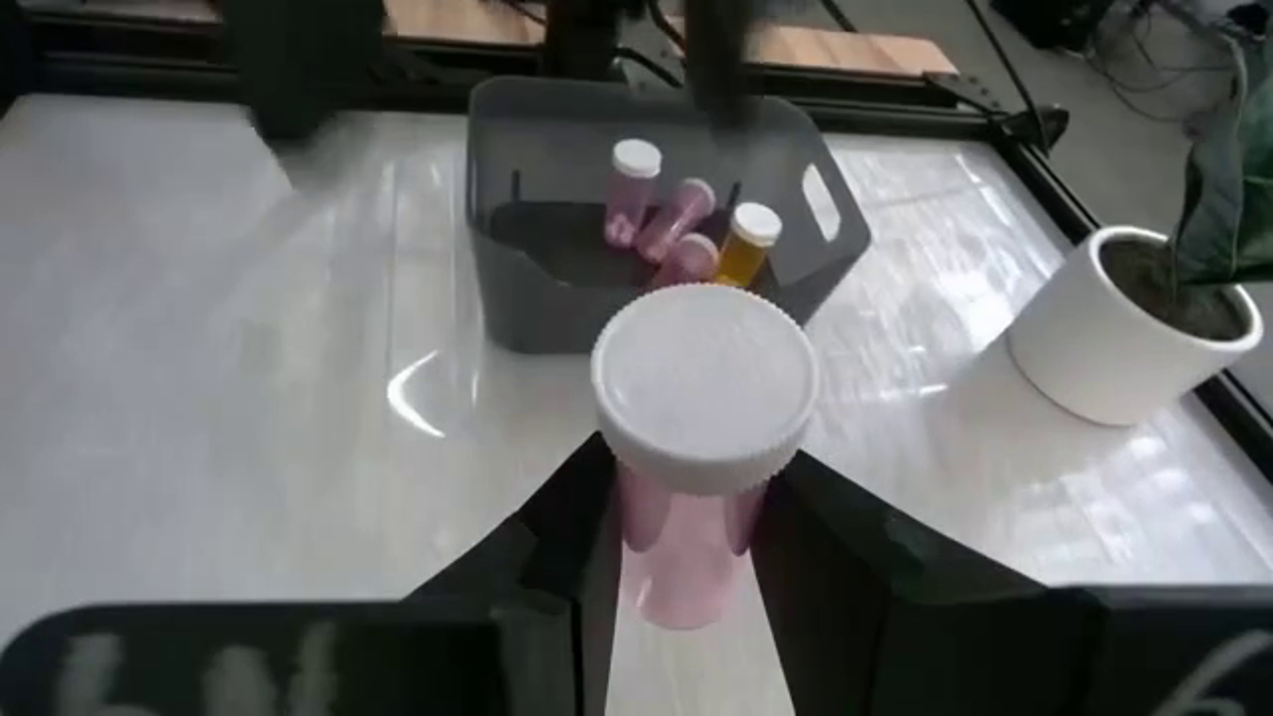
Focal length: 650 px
Query: quick one: in the image, would the small pink bottle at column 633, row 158 go down or up to get to the white cap at column 705, row 364?
Result: down
Query: Tell me whether the white cap at column 705, row 364 has to head closer to the camera or farther from the camera to reach the small pink bottle.
Result: farther
Query: Is the width of the white cap at column 705, row 364 greater than 1 centimetre?
Result: yep
